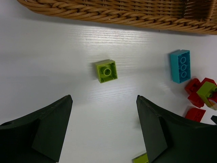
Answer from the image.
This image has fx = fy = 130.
Is the tray at (112, 12) to the gripper's left or to its right?
A: left
B: right
-> B: right
What lateral offset separates the yellow-green brick at (107, 71) from the gripper's fingertips?
-> 0.1 in to the right
How far must the end effector move forward until its tips are level with the yellow-green brick at (107, 71)?
A: 5.7 in
B: 3.1 in
-> B: 3.1 in
how far in front of the tool tip is the tray at (112, 12), along the approach
A: 8.1 in
B: 5.2 in
C: 3.3 in
D: 2.1 in
-> C: 3.3 in
